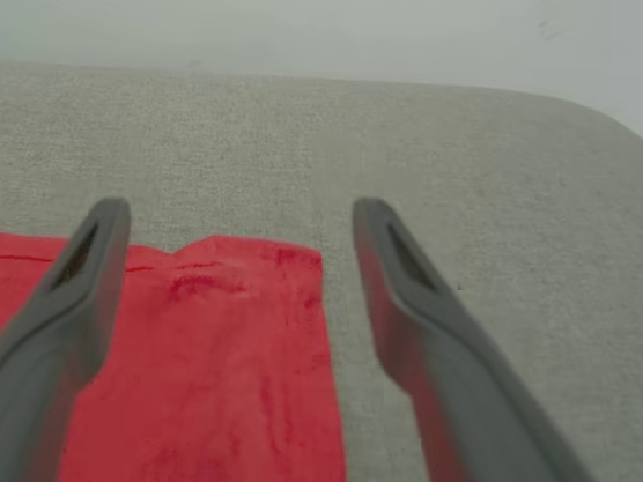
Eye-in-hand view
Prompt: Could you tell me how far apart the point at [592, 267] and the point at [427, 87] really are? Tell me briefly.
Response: Roughly 19.0 centimetres in a straight line.

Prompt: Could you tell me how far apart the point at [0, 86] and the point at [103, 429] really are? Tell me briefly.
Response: Roughly 25.5 centimetres in a straight line.

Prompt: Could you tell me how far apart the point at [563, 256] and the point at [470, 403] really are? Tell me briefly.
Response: Roughly 23.4 centimetres in a straight line.

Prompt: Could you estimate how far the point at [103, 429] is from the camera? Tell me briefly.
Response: The point at [103, 429] sits about 17.9 centimetres away.

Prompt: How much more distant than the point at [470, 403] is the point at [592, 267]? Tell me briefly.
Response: Around 21.2 centimetres deeper.

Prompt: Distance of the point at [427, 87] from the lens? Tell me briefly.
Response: Its depth is about 42.0 centimetres.

